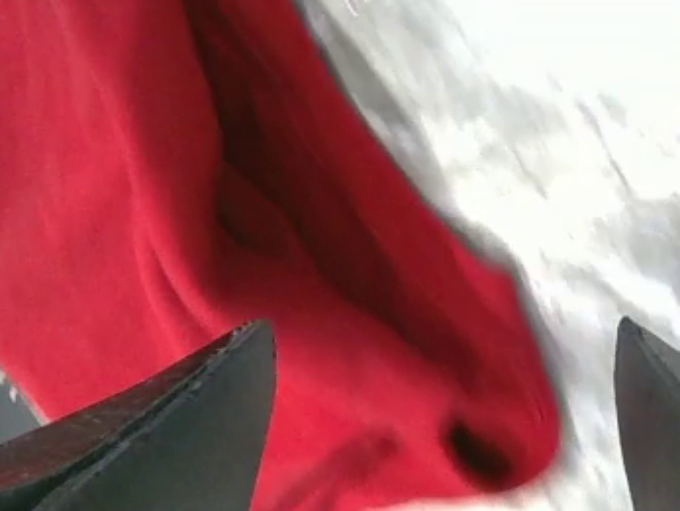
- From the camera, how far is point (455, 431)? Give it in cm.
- 22.9 centimetres
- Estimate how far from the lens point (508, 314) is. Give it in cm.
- 21.4 centimetres
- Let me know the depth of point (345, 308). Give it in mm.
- 232 millimetres
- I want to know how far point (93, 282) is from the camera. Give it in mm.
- 289 millimetres
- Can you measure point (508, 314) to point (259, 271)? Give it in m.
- 0.072 metres
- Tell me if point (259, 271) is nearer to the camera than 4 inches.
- No
